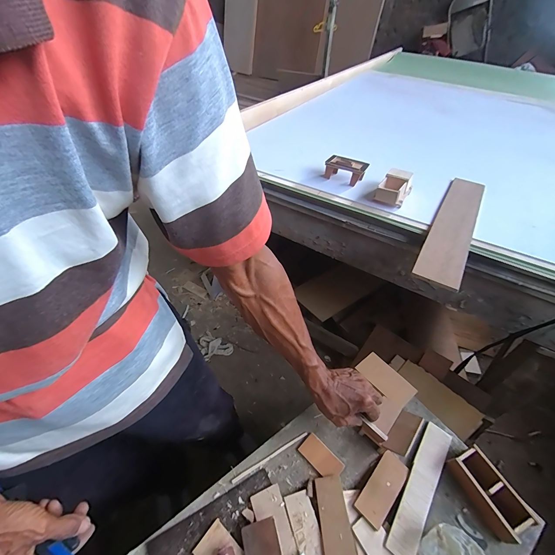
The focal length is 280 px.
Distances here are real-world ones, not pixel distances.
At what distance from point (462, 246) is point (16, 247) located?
0.737 m

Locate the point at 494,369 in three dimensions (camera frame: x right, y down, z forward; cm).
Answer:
(62.9, 26.6, 81.6)

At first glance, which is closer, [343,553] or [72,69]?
[72,69]

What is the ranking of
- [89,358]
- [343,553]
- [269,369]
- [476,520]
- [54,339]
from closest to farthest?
1. [54,339]
2. [89,358]
3. [343,553]
4. [476,520]
5. [269,369]

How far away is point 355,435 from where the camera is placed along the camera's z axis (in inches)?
20.05

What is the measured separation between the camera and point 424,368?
0.944m

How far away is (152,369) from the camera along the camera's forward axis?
0.384 meters

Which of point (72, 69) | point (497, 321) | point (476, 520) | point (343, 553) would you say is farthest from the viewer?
point (497, 321)

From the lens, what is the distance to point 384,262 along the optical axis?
768 millimetres

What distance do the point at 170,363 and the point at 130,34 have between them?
382mm

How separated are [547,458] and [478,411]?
437mm

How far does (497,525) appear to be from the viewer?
0.415m

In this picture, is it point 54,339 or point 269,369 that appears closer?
point 54,339

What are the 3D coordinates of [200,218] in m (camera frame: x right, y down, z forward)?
(-0.066, -0.050, 0.241)

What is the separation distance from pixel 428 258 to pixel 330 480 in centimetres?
44.4

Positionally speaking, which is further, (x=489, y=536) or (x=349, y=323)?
(x=349, y=323)

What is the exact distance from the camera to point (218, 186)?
9.05 inches

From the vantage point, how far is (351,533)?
1.325ft

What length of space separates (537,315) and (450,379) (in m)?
0.373

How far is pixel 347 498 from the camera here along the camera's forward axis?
1.424 ft

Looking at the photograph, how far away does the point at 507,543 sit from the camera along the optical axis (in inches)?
16.19

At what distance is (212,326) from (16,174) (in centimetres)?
120.7

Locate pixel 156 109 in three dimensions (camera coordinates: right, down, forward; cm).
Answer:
(-7.3, -10.1, 16.9)
